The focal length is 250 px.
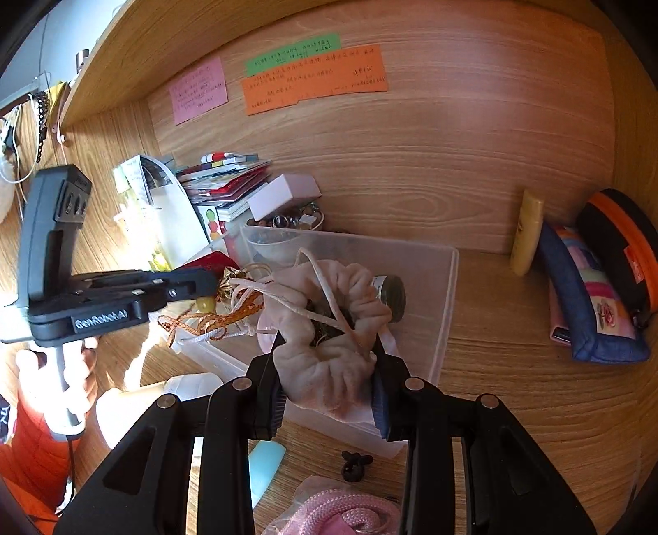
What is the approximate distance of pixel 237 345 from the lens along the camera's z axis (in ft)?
0.793

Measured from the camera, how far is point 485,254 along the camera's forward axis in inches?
11.69

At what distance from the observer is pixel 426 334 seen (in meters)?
0.216

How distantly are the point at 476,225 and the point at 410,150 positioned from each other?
0.130m

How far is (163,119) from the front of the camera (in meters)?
0.361

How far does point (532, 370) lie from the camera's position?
0.507ft

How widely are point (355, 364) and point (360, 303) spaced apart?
2.4cm

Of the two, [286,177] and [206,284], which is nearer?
[206,284]

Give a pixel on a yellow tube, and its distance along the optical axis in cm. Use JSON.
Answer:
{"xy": [527, 231], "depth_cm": 21.6}

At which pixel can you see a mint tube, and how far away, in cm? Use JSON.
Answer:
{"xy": [265, 465], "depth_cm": 13.4}

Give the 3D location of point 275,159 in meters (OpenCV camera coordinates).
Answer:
(-0.076, -0.170, 0.348)

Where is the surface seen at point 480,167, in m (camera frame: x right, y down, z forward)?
(0.185, -0.127, 0.244)

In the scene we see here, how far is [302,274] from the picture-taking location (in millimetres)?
96

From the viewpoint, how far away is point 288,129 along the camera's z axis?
311 mm

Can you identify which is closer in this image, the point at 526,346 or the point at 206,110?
the point at 526,346

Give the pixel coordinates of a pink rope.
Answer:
(341, 510)

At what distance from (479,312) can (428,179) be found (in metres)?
0.171

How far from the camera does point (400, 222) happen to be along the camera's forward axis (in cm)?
33.2

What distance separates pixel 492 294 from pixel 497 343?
2.74 inches

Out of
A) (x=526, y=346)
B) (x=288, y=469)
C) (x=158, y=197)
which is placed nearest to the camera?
(x=288, y=469)

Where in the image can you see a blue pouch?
[592, 296]

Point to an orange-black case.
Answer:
[625, 247]
